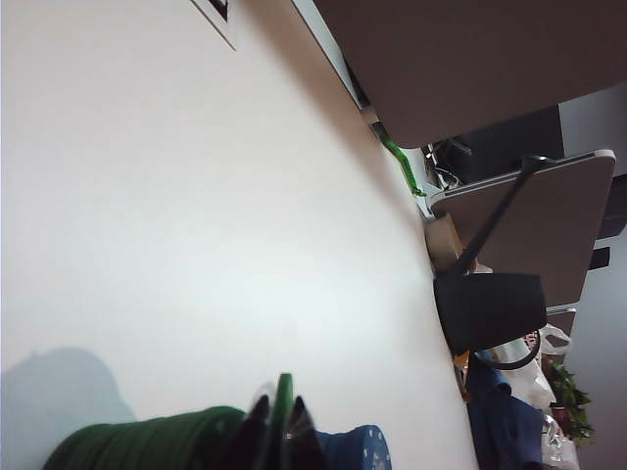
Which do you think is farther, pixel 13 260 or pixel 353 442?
pixel 353 442

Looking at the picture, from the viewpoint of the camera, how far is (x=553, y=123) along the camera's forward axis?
1044 mm

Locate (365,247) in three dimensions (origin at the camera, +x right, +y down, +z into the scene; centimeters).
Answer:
(4.6, 1.2, 46.7)

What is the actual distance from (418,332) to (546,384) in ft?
3.72

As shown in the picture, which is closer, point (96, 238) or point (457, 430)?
point (96, 238)

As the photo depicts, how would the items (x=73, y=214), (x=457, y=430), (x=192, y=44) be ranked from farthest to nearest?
(x=457, y=430) > (x=192, y=44) > (x=73, y=214)

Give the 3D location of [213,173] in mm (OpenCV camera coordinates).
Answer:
(-58, -33, 236)

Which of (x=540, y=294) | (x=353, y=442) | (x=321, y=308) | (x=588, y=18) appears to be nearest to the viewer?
(x=353, y=442)

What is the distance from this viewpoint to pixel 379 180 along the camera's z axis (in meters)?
0.61

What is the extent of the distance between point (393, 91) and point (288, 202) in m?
0.31

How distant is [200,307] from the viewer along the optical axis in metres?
0.20

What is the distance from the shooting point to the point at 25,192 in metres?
0.14

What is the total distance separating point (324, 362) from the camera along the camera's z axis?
304mm

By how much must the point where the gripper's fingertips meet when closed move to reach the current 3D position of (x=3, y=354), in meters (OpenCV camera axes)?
(-0.077, -0.006, 0.026)

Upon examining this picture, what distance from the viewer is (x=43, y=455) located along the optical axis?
123 millimetres

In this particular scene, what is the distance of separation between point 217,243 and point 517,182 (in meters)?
0.66

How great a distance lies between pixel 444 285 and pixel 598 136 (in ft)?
10.10

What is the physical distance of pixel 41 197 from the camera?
5.63 inches

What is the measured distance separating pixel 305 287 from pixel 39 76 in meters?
0.20

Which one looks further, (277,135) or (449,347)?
(449,347)

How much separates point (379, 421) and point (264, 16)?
0.35 meters

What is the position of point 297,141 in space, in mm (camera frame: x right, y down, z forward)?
(-20, -77, 361)

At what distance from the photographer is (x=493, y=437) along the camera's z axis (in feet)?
2.50

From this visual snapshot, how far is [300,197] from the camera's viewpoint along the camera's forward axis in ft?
1.11

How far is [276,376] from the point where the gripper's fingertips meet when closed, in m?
0.15

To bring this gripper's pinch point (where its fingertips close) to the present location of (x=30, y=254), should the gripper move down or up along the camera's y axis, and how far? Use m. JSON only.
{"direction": "up", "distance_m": 0.033}

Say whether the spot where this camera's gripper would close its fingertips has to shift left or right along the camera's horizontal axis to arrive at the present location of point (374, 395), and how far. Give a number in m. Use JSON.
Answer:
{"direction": "right", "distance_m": 0.054}
